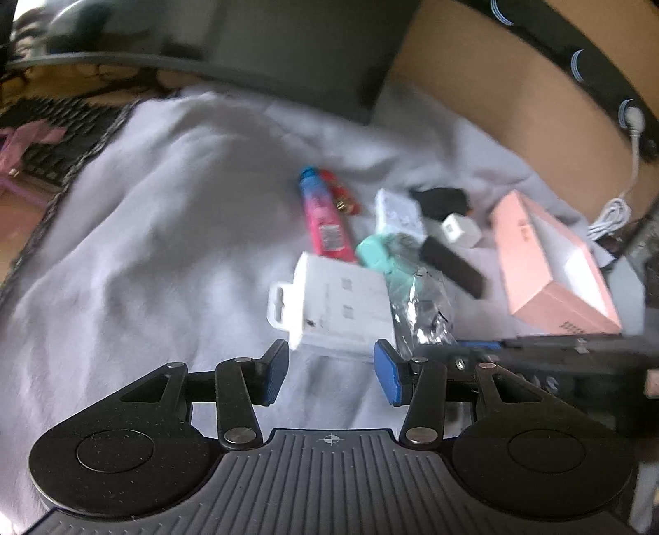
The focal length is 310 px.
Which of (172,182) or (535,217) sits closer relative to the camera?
(172,182)

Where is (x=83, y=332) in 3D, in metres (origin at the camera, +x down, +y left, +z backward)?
(0.038, 0.155, -0.145)

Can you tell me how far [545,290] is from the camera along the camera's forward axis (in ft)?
0.899

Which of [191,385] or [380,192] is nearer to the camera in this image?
[191,385]

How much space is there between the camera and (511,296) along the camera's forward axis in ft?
1.059

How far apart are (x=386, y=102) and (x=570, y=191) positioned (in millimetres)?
382

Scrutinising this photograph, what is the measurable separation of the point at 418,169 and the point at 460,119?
95 millimetres

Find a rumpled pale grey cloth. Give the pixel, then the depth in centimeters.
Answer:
[165,231], 19.8 centimeters

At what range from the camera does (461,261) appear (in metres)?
0.327

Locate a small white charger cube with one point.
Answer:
[460, 231]

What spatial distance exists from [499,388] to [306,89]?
1.069 feet

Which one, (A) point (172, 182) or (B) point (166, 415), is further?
(A) point (172, 182)

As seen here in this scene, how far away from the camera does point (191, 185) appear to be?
21.6 centimetres

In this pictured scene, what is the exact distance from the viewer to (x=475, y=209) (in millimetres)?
429

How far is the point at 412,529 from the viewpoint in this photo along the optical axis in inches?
1.38

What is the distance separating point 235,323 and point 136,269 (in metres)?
0.079

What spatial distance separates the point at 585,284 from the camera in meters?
0.388

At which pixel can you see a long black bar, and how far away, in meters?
(453, 268), 0.315 meters

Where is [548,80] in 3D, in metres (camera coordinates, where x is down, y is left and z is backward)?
(-0.300, -0.340, -0.321)

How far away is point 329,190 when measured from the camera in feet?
1.016
